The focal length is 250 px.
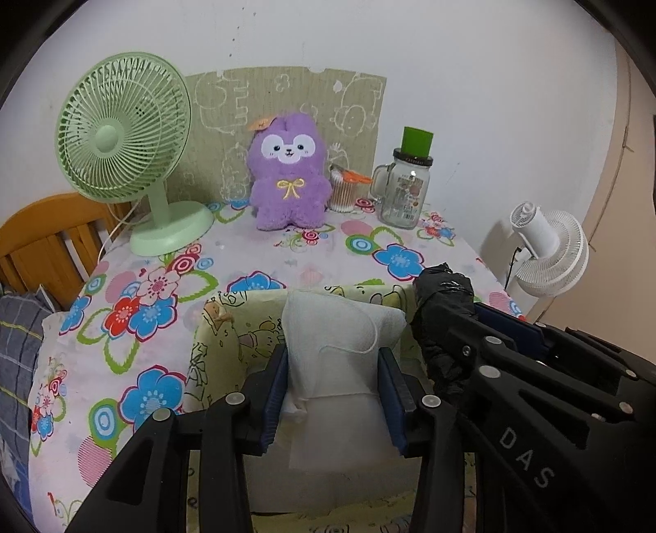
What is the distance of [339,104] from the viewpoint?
15.62 inches

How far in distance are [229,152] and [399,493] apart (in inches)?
22.46

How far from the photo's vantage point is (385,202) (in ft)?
1.410

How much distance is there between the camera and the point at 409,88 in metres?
0.382

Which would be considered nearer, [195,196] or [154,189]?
[154,189]

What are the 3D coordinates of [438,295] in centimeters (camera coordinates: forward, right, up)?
(13.5, 6.2, -0.5)

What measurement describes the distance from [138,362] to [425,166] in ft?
1.615

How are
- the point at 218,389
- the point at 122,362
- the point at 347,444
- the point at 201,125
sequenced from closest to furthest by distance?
the point at 347,444
the point at 218,389
the point at 122,362
the point at 201,125

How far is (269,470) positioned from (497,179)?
0.794m

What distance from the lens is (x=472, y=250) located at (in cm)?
42.3

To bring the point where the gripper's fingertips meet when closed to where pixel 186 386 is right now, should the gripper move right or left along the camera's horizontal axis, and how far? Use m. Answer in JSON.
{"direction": "left", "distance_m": 0.074}

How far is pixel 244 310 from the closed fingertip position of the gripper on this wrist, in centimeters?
7.0

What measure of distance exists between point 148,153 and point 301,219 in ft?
0.855

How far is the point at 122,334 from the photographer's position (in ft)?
0.736

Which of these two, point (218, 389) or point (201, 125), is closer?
point (218, 389)

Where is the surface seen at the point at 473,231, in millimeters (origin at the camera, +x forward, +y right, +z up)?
(670, 437, 169)

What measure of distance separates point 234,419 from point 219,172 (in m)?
0.508

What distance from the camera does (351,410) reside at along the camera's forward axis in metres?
0.084

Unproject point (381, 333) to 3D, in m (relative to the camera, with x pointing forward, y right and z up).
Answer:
(0.108, 0.022, -0.021)

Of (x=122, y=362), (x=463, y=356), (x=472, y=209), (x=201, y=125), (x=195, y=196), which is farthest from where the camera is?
(x=472, y=209)

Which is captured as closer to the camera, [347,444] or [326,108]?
[347,444]

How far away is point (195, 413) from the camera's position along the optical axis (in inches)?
2.73

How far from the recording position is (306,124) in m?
0.386

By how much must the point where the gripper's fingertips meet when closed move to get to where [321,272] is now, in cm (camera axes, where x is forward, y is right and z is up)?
(20.8, -1.2, 5.4)

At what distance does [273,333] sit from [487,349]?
145 mm

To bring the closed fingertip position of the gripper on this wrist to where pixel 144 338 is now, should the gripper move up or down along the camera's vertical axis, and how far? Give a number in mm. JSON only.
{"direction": "down", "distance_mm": 24}

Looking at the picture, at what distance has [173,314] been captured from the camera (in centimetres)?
26.0
